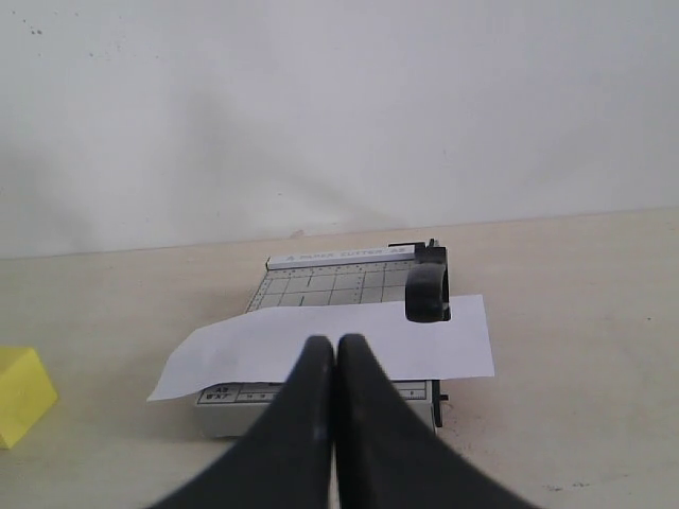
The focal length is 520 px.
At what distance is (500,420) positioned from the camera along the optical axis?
38.0 centimetres

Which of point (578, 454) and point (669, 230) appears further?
point (669, 230)

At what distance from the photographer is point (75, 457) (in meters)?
0.42

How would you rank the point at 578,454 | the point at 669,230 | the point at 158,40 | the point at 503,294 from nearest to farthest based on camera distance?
the point at 578,454 → the point at 503,294 → the point at 669,230 → the point at 158,40

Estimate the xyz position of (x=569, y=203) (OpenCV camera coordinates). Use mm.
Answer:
(281, -36, 641)

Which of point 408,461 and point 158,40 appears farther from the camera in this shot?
point 158,40

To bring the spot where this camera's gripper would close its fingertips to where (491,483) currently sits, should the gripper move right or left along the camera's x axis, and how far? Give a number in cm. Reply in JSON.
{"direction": "right", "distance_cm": 1.9}

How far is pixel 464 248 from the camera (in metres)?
0.62

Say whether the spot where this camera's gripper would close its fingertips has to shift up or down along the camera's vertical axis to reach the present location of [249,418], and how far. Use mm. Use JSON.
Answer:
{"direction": "down", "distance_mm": 106}

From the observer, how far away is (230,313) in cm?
58.0

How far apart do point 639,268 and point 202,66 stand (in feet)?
1.77

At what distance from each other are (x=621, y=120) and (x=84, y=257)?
75.5cm

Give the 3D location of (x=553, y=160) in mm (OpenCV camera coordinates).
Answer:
(254, -85, 621)

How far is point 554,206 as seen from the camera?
645 mm

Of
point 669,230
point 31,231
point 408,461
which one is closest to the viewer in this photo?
point 408,461

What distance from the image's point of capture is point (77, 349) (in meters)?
0.57

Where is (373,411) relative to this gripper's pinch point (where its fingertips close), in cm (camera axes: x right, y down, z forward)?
(0.6, -0.3, -3.7)

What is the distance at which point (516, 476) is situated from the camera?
0.34 m

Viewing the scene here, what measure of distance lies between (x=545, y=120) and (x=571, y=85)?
44 millimetres

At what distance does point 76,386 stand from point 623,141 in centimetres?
63.3

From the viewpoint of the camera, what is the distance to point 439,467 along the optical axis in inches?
2.69

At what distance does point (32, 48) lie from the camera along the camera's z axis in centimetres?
68.0

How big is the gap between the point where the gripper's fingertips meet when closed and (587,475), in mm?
286

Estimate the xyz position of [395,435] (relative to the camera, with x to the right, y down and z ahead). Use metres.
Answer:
(0.008, 0.030, 0.077)

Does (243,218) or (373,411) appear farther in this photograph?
(243,218)

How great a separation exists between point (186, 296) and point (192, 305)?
2.9cm

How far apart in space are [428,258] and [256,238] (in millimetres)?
307
